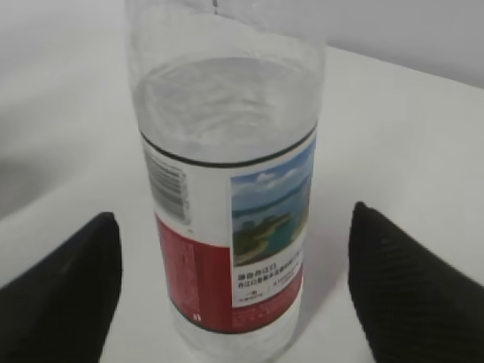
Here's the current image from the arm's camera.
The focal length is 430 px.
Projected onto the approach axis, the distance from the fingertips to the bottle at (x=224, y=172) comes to 23 mm.
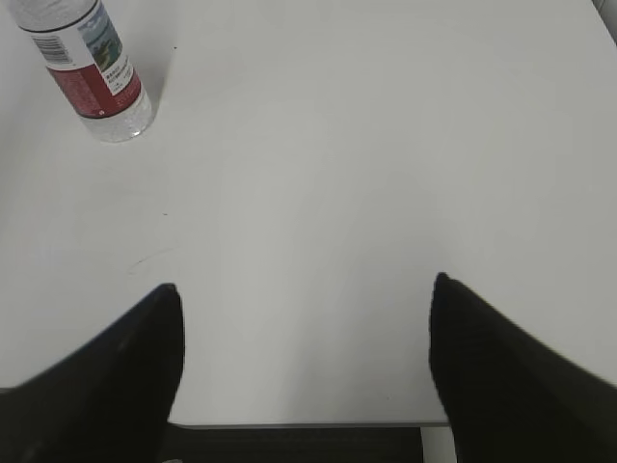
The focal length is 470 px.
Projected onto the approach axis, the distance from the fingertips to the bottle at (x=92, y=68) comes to 302 mm.
